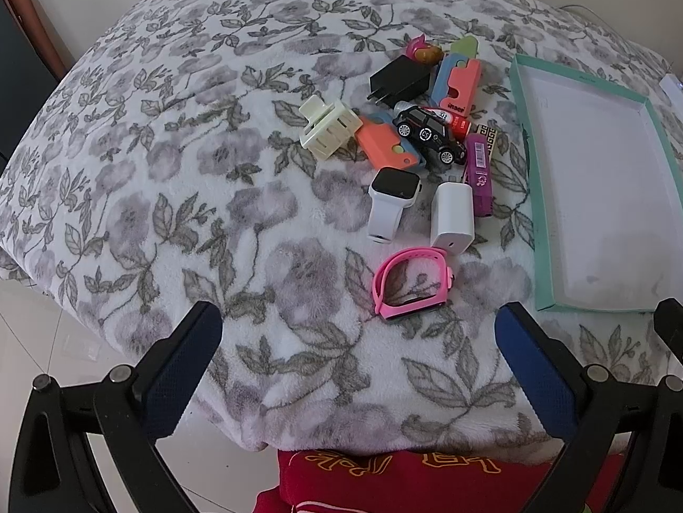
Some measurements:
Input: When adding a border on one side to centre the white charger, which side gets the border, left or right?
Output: Right
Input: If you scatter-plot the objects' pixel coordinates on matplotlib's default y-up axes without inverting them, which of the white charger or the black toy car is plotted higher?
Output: The white charger
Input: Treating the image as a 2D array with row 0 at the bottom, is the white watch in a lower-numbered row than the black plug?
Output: Yes
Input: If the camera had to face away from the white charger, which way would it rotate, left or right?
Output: Left
